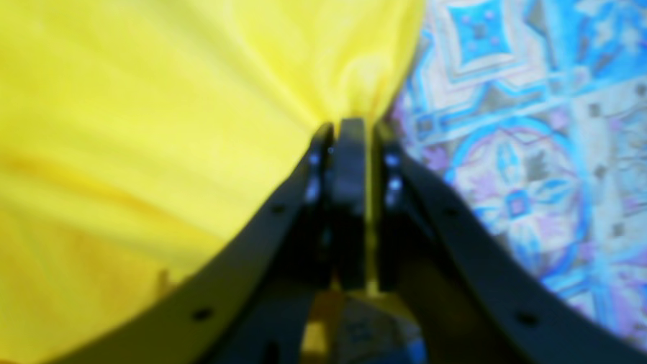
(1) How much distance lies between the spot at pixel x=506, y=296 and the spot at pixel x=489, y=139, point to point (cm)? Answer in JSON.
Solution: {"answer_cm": 14.2}
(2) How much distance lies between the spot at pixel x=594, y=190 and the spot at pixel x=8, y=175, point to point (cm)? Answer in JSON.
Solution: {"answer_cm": 25.4}
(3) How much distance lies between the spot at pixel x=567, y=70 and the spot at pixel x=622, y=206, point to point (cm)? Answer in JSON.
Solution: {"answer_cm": 8.0}
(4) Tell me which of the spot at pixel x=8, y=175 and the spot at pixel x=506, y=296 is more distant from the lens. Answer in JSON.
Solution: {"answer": "spot at pixel x=8, y=175"}
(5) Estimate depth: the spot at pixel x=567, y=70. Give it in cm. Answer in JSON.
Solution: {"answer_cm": 19.1}
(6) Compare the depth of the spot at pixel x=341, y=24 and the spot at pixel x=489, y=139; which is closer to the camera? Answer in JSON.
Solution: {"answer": "spot at pixel x=341, y=24"}
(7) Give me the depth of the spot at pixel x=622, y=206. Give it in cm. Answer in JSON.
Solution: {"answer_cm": 19.8}
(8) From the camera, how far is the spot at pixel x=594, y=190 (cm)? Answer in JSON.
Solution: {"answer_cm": 19.5}
